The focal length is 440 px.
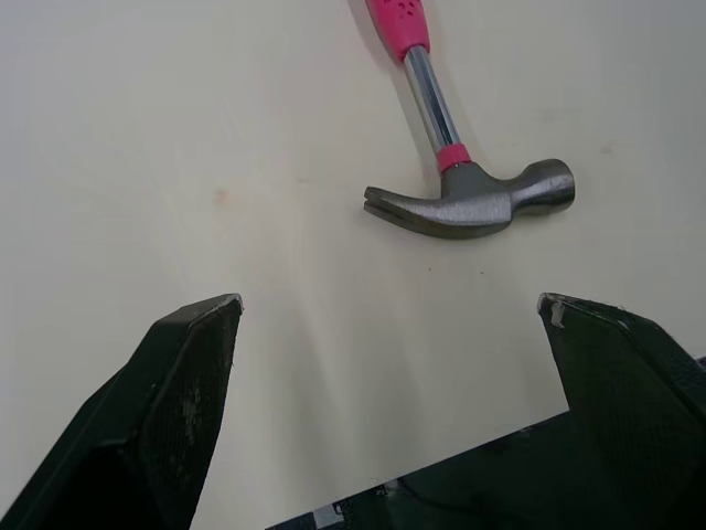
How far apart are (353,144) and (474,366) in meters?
0.096

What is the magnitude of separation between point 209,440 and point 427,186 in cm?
12.3

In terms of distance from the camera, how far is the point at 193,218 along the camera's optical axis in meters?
0.164

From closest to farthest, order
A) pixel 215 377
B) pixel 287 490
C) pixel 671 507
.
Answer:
pixel 671 507 → pixel 215 377 → pixel 287 490

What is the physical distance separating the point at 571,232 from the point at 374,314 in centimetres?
8.3

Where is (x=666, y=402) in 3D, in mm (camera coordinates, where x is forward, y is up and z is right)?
(63, -20, 45)

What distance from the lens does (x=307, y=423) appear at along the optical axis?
0.150 meters

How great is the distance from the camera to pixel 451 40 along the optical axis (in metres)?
0.185

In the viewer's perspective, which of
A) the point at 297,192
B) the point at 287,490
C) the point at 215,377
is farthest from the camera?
the point at 297,192

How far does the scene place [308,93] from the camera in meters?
0.177

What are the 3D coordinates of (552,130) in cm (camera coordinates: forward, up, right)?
(17.5, 5.5, 8.0)

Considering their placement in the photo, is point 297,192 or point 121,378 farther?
point 297,192

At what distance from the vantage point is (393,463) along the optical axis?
14.9cm

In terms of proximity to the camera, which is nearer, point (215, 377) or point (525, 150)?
point (215, 377)

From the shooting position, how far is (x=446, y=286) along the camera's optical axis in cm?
16.2

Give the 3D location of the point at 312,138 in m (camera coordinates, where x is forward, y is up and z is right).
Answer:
(0.172, 0.051, -0.017)

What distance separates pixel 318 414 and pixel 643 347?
0.108 m

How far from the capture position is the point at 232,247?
0.532 feet

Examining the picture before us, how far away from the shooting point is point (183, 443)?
0.221ft

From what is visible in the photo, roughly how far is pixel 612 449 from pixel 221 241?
136 mm

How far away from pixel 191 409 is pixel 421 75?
154mm

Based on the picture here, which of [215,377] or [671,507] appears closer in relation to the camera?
[671,507]

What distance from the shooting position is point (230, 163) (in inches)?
6.67
